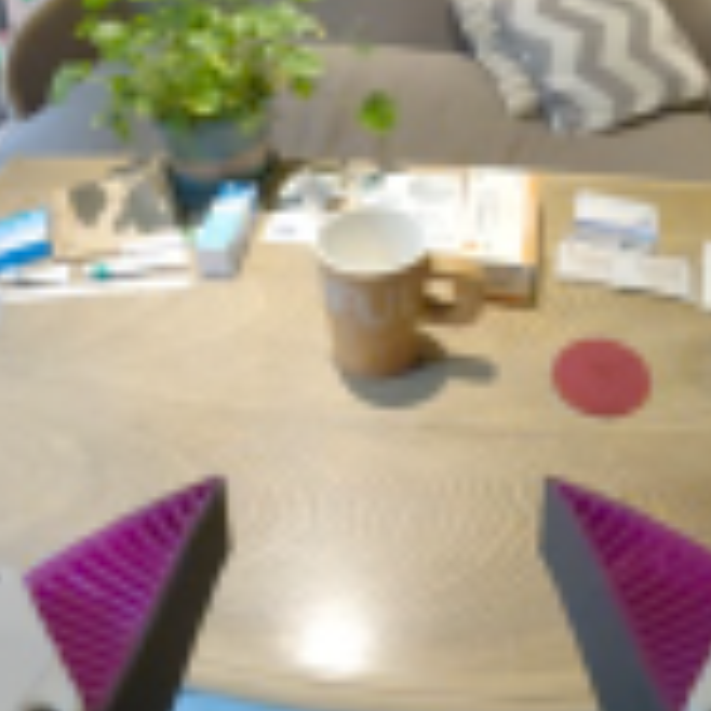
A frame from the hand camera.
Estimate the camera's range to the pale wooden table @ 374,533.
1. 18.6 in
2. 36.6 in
1

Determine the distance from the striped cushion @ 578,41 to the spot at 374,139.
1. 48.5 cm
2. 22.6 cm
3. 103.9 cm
1

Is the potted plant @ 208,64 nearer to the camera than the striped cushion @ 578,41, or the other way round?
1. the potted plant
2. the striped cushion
1

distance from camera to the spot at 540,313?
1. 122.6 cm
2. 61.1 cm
2

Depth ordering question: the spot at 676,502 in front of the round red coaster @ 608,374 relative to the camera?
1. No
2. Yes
2

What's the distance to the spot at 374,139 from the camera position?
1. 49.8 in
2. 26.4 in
1

